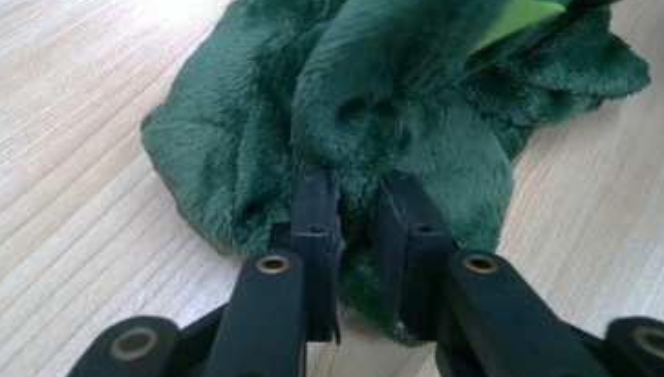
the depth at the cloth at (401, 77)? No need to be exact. About 4 inches.
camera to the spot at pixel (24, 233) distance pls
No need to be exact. It's about 5 inches away.
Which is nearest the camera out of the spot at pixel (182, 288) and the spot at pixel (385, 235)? The spot at pixel (385, 235) is closer.
